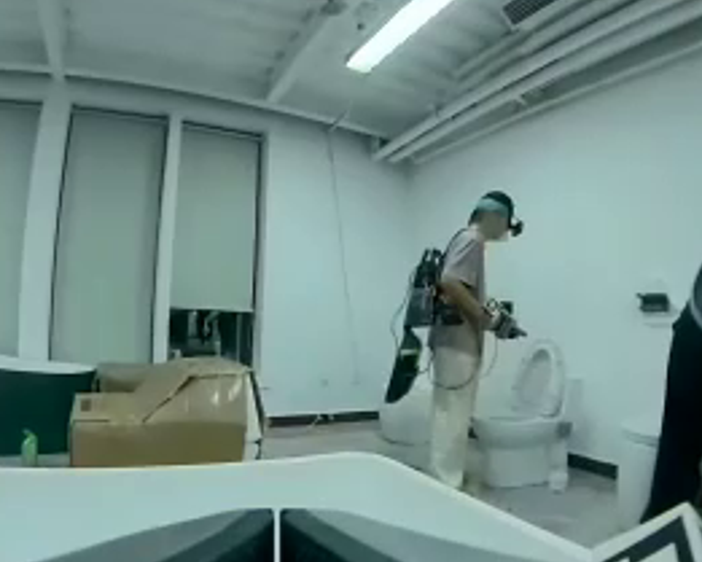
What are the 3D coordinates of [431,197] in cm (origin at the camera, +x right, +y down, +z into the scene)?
(80.0, -81.6, 400.9)

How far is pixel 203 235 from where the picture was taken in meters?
3.140

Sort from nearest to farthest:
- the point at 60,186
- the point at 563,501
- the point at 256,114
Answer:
the point at 563,501
the point at 60,186
the point at 256,114

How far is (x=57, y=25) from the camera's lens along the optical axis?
6.937 ft

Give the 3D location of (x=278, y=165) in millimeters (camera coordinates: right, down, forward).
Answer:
(-619, -1033, 3489)

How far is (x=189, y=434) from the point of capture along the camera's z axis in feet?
4.792

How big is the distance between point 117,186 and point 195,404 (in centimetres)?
216.1

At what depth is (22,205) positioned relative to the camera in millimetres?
2409

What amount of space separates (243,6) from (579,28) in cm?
223.0

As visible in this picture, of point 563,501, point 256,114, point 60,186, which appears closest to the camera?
point 563,501

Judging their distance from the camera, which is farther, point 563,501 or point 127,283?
point 127,283

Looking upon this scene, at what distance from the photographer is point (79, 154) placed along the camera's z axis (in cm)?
264.6

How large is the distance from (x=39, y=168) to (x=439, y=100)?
11.126 ft

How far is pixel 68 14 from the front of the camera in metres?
2.254

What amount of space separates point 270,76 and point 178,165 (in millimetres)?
1124

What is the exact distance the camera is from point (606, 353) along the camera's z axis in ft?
8.397

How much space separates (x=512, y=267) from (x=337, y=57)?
2178mm

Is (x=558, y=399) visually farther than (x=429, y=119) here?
No

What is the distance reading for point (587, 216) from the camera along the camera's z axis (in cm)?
274.6

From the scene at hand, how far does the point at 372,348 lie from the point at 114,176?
2736 millimetres

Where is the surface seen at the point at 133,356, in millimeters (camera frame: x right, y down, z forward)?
(-1668, 582, 2795)

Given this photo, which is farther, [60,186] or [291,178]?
[291,178]

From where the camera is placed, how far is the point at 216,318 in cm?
317.3
